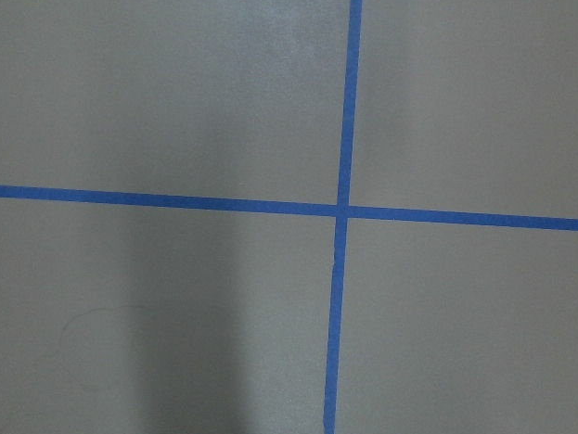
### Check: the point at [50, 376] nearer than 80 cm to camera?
Yes.

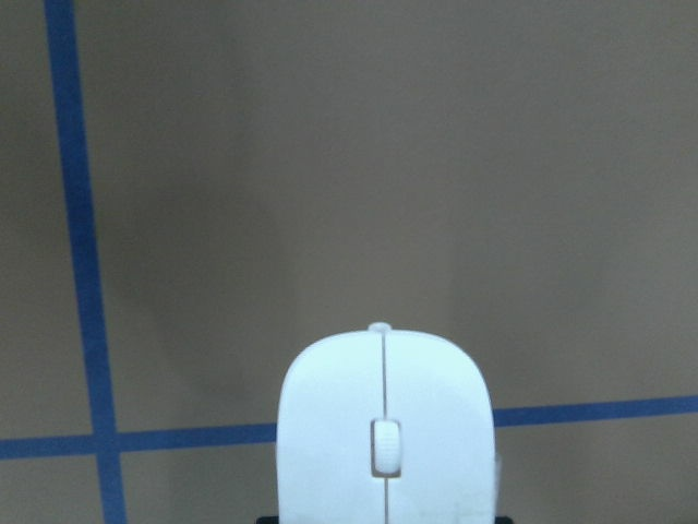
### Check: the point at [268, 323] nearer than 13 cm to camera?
No.

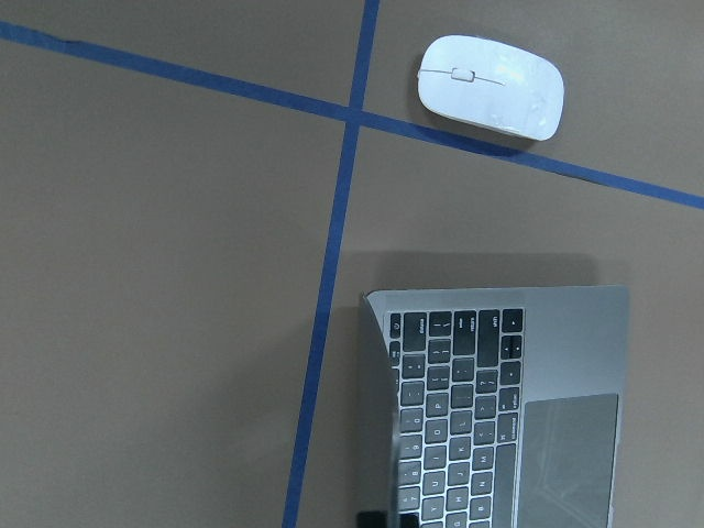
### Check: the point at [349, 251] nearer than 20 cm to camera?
No.

